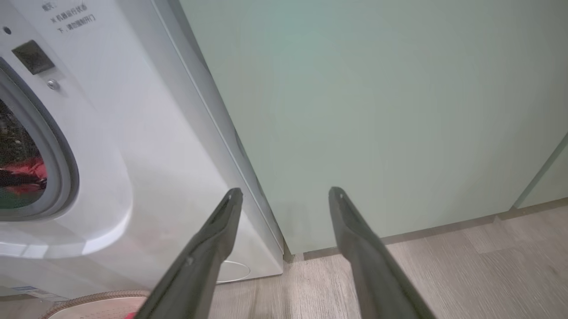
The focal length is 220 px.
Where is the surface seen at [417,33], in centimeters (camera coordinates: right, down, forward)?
(11.2, -12.4, 18.0)

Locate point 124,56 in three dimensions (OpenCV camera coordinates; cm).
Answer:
(-12.2, -9.3, 16.0)

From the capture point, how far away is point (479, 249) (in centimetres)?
44.7

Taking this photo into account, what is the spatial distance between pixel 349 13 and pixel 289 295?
49.1 cm

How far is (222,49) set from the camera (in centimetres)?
17.7

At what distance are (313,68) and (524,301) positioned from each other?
0.55m

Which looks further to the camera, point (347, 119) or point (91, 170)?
point (91, 170)

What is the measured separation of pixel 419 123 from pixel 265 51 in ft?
0.61

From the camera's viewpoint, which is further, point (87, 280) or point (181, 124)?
point (87, 280)

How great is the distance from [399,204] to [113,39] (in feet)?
1.29

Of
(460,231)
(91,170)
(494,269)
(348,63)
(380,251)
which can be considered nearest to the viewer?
(380,251)

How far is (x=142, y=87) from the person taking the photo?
0.18 metres

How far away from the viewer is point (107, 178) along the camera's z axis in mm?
267

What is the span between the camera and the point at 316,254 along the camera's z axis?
1.722ft

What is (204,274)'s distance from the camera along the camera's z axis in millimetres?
68

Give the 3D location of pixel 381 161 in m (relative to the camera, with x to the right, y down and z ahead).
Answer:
(0.124, -0.022, 0.280)

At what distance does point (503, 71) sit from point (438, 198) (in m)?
0.20

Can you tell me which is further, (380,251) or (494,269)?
(494,269)

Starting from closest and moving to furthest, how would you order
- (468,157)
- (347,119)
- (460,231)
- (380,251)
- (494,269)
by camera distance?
1. (380,251)
2. (347,119)
3. (468,157)
4. (494,269)
5. (460,231)

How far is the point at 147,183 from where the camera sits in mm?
251

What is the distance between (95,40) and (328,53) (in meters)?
0.18

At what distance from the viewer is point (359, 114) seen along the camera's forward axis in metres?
0.23

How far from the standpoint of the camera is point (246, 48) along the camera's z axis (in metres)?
0.18
